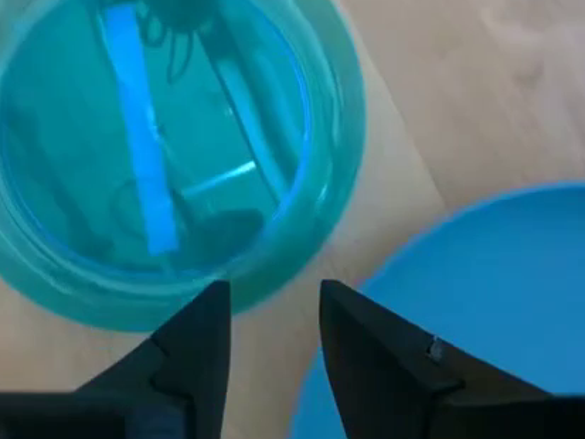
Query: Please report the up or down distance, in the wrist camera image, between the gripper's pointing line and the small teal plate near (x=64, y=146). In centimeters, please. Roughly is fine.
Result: up by 2 cm
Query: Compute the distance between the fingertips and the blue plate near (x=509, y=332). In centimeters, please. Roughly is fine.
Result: 12 cm
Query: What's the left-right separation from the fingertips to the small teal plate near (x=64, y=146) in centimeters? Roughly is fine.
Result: left by 7 cm
